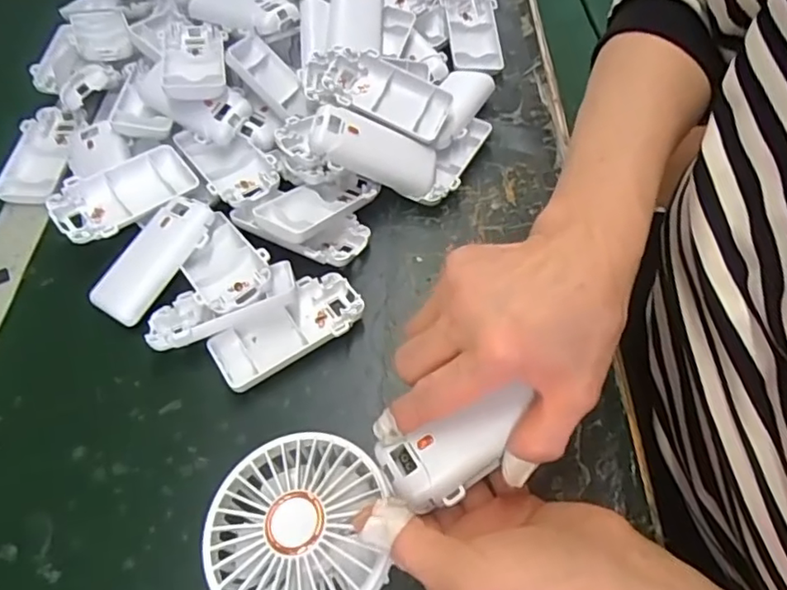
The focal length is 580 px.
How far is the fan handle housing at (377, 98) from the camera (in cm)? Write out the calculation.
Endpoints: (309, 62), (449, 117)
True size ≈ 11.1 cm
Apparent size = √((449 - 309)² + (117 - 62)²) = 150 px
Distance from the camera = focal length · true size / apparent size = 580 · 11.1 / 150 = 42.9 cm
